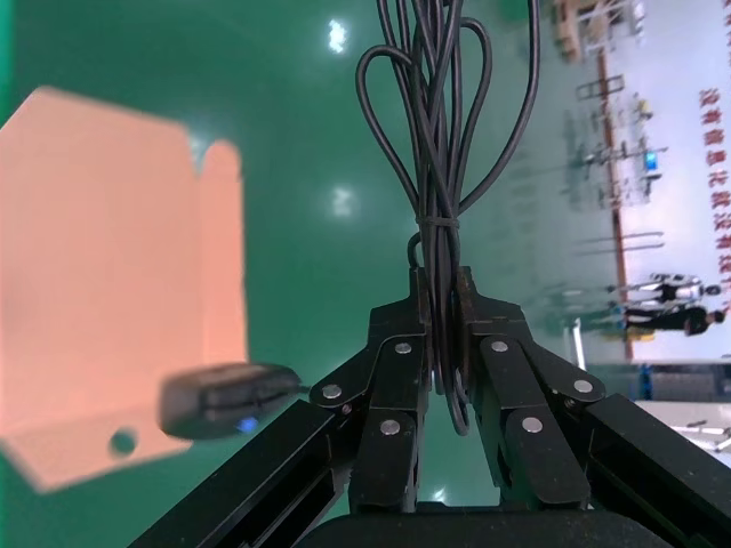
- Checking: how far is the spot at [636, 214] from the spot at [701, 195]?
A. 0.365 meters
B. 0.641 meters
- B
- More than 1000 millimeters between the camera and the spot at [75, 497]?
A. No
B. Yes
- A
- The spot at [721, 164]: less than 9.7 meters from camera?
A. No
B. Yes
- B
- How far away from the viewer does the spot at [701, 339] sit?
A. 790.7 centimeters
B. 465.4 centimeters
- B
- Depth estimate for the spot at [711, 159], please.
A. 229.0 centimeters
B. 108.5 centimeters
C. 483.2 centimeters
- C
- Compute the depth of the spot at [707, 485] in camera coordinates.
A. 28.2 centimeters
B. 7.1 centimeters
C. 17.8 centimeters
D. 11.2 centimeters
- B
